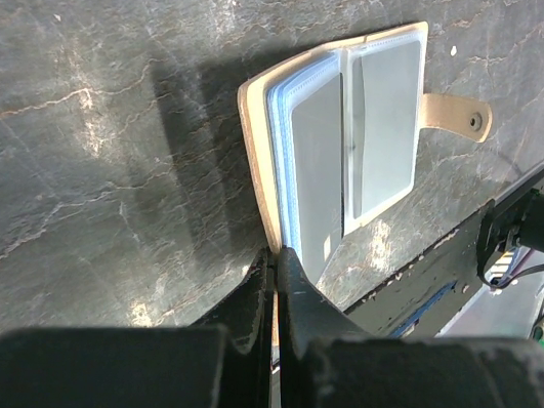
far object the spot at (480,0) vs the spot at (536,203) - the spot at (536,203)
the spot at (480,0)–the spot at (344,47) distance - 15 cm
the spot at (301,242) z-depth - 16 cm
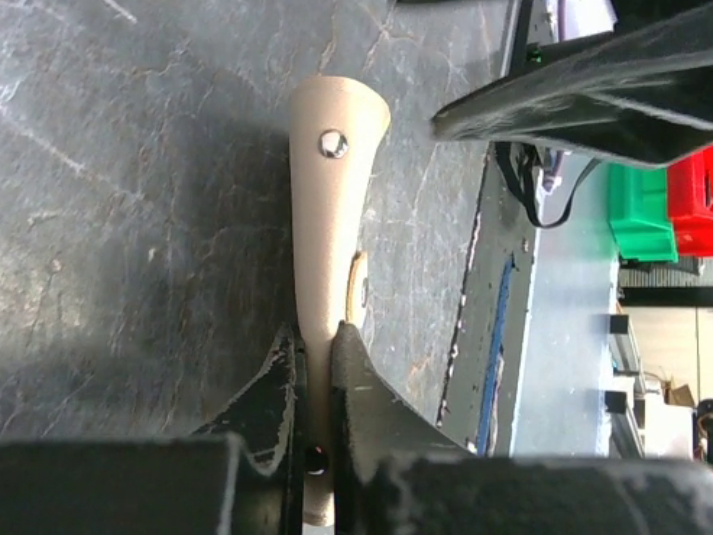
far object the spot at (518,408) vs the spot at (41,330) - the spot at (518,408)
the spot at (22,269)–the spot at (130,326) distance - 3 cm
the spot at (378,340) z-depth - 25 cm
